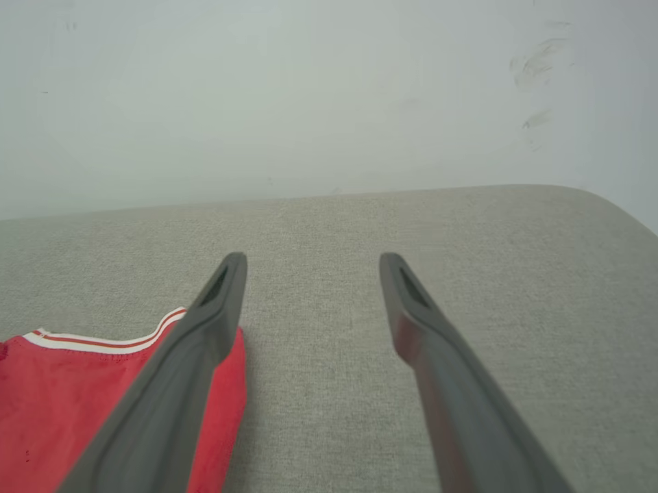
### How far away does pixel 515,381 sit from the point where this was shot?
22.4 cm

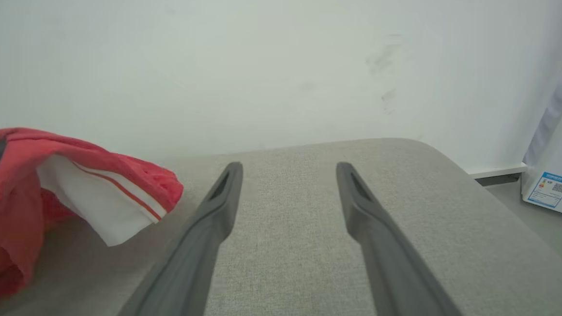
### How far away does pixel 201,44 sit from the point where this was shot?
53.8 cm

